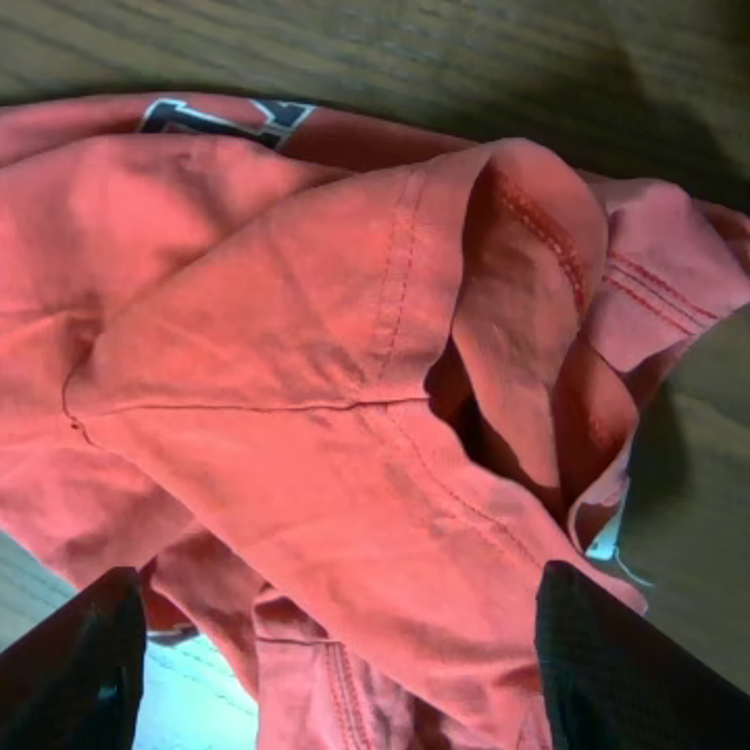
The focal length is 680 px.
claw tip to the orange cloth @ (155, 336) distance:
0.13 m
